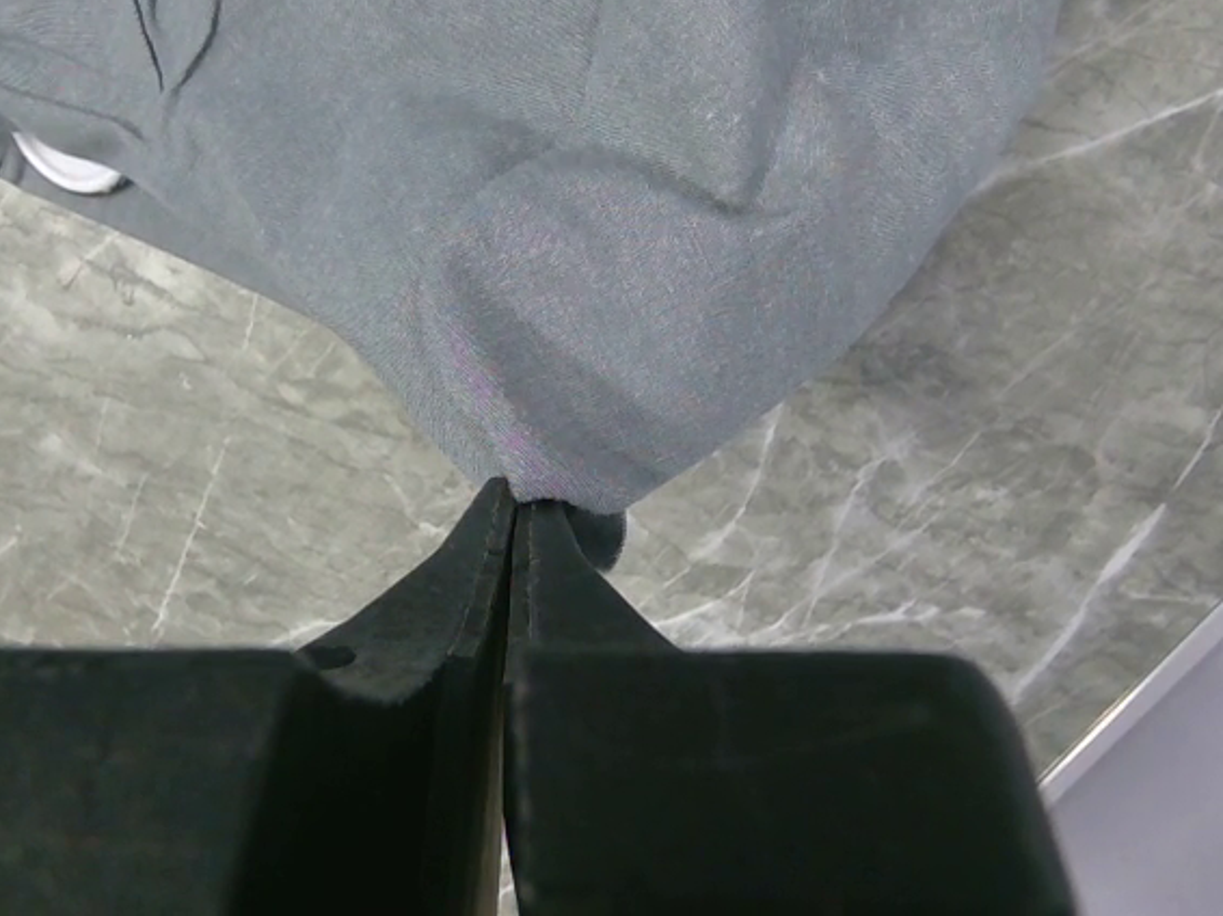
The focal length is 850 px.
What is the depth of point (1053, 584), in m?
0.28
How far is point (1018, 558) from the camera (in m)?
0.28
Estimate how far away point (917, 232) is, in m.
0.21
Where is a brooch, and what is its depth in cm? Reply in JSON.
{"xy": [65, 165], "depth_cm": 25.6}
